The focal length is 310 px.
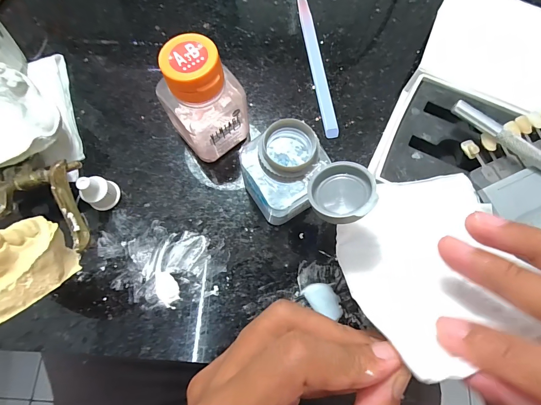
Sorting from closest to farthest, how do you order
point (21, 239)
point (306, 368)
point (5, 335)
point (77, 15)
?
point (306, 368)
point (21, 239)
point (5, 335)
point (77, 15)

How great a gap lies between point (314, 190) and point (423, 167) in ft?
0.293

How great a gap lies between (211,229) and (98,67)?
0.497ft

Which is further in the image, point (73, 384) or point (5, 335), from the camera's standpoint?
point (73, 384)

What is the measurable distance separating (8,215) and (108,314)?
7.7cm

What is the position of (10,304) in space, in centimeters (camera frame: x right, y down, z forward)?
(-10.5, 4.1, 12.3)

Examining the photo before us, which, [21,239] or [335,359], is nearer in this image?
[335,359]

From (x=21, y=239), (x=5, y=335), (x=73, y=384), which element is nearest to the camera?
(x=21, y=239)

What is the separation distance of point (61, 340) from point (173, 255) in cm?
7.8

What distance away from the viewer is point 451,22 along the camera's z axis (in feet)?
0.795

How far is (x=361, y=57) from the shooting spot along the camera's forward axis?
0.776 ft

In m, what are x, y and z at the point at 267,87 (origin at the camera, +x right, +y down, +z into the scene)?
(-0.002, -0.086, 0.228)

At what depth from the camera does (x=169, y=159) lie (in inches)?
8.32

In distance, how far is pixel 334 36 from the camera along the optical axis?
0.241 m

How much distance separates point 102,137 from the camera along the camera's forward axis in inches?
8.38

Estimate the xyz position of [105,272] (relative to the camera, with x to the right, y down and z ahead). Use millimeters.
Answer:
(-102, 44, 190)

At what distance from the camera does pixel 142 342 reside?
180mm

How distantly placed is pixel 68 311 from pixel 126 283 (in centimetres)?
3.8

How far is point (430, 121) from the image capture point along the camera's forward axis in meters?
0.196

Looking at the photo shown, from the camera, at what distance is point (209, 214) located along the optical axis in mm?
203

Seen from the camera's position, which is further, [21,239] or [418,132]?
[418,132]

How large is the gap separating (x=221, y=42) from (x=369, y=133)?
134mm

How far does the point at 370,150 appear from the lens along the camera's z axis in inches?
8.46
